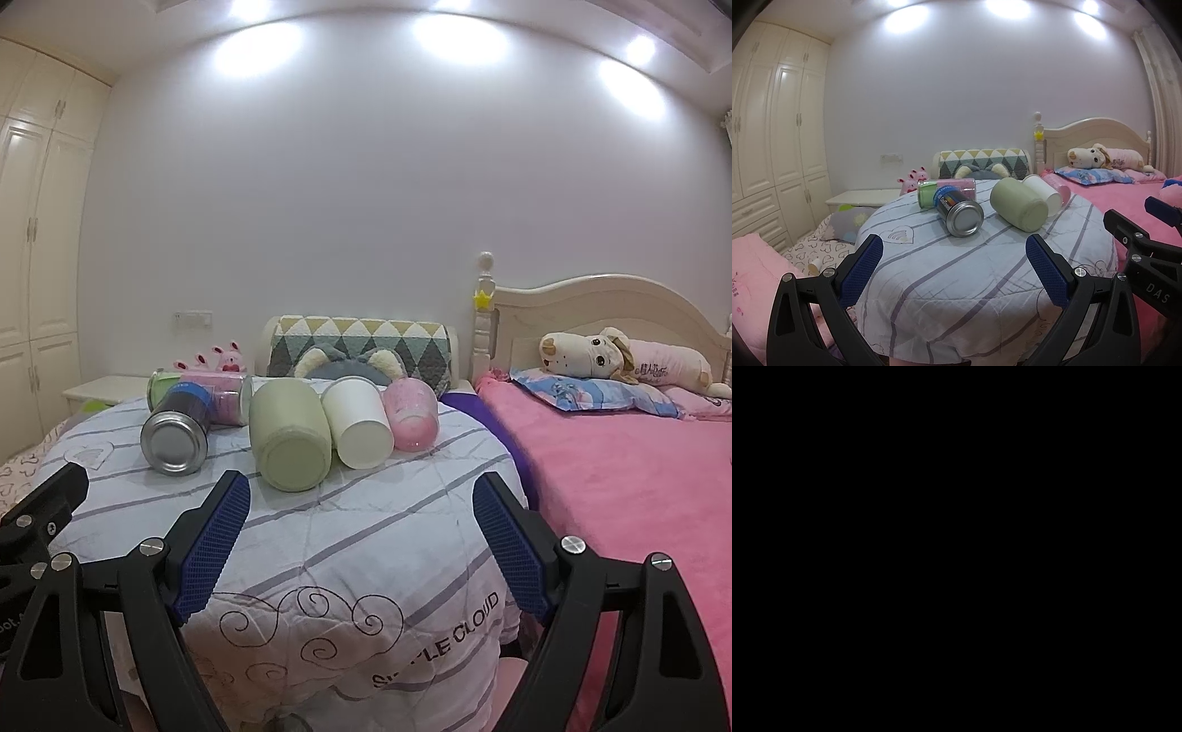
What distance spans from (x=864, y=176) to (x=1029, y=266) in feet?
5.786

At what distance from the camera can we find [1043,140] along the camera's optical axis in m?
1.235

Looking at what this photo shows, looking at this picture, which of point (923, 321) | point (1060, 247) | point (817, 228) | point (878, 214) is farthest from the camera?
point (817, 228)

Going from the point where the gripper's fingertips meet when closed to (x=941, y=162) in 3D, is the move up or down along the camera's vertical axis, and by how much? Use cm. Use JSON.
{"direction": "up", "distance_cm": 20.3}

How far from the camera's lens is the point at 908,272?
19.3cm

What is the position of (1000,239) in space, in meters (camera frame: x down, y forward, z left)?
(0.085, 0.253, -0.073)

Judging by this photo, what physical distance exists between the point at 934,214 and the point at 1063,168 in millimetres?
1220

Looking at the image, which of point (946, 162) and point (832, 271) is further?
point (946, 162)

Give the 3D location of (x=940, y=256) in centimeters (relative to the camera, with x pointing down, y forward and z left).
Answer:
(9.7, 22.2, 1.7)

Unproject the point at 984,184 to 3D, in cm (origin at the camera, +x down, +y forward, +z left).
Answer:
(-0.2, 58.5, -10.8)

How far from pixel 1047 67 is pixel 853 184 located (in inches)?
87.98

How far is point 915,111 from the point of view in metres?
1.370

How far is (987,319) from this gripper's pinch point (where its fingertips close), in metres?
0.104

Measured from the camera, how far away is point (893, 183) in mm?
1584

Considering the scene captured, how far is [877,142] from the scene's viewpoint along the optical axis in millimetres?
1503

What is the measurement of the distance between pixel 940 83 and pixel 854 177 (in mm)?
1272

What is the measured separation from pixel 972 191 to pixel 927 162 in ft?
3.749

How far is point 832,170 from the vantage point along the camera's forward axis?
1.672 meters

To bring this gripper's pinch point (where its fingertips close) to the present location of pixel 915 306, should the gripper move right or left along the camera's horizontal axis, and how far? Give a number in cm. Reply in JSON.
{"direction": "left", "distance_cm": 4.0}

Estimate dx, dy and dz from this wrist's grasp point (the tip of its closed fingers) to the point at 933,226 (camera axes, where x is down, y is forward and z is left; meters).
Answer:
(0.041, 0.181, 0.035)

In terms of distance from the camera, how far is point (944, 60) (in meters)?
1.211

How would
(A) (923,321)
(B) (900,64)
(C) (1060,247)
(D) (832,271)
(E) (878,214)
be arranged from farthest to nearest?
1. (B) (900,64)
2. (E) (878,214)
3. (C) (1060,247)
4. (A) (923,321)
5. (D) (832,271)

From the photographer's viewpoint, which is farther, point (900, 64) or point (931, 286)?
point (900, 64)

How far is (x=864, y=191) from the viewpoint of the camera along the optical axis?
1.615 meters

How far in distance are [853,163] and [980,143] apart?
129.4 centimetres

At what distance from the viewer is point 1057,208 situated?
29.7 cm

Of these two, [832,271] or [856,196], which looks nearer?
[832,271]
